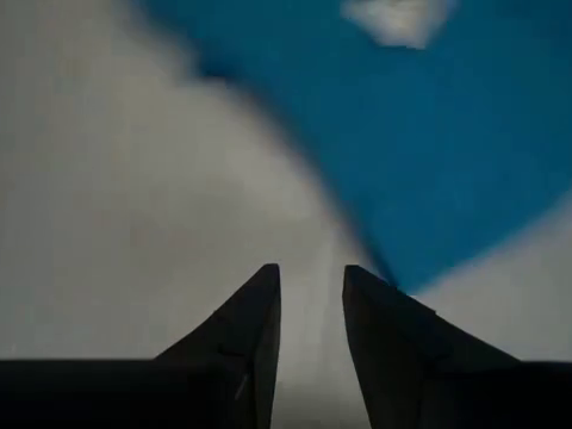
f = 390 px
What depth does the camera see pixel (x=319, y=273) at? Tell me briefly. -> Its depth is about 228 mm.
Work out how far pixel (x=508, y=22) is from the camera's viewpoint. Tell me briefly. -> It's roughly 244 mm from the lens.
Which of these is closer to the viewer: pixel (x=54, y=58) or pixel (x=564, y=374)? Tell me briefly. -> That's pixel (x=564, y=374).
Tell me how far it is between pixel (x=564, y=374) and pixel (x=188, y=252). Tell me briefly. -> 197 mm
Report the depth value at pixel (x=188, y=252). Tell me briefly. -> Its depth is about 216 mm.
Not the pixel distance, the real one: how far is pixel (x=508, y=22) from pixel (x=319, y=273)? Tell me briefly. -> approx 199 mm
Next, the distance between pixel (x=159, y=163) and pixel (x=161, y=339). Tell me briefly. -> Straight line: 97 mm.
